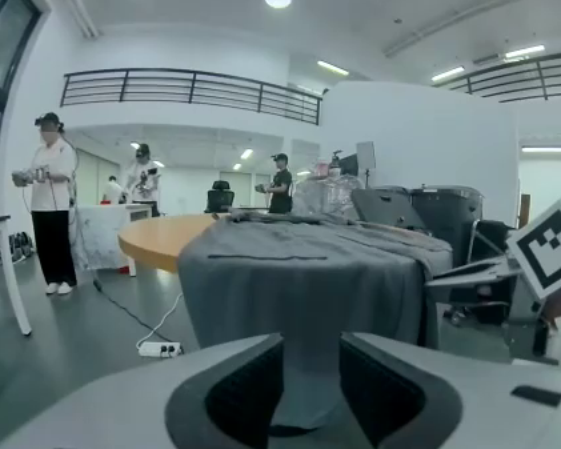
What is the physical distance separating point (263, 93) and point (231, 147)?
170.0cm

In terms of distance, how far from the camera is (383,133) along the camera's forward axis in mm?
2823

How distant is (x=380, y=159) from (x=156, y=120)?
14.147 ft

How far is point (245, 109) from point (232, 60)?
139.7 centimetres

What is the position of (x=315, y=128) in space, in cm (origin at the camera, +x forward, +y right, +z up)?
(465.8, 80.1, 237.0)

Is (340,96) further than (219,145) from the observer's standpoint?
No

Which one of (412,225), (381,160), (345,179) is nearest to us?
(412,225)

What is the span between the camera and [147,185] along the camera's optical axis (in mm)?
2749

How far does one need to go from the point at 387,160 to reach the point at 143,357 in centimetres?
346.7

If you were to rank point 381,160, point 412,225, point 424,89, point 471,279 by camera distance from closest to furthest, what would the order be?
point 471,279, point 412,225, point 424,89, point 381,160

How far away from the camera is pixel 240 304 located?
21.8cm

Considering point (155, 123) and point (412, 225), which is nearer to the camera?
point (412, 225)

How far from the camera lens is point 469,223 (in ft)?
3.758

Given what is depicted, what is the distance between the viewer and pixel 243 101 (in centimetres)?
415.6

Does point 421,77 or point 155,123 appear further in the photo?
point 421,77

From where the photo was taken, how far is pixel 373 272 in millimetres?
221

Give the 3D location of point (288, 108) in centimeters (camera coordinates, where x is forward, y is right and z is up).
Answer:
(463.4, 13.6, 286.6)

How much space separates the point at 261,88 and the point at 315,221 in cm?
483.9

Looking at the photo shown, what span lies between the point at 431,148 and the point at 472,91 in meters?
2.295

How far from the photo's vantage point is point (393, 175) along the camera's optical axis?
2665 mm

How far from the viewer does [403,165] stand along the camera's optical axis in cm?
249.9

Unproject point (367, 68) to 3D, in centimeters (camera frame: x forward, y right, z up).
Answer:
(500.5, 249.2, 488.4)

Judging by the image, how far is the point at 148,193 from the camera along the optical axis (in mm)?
2782
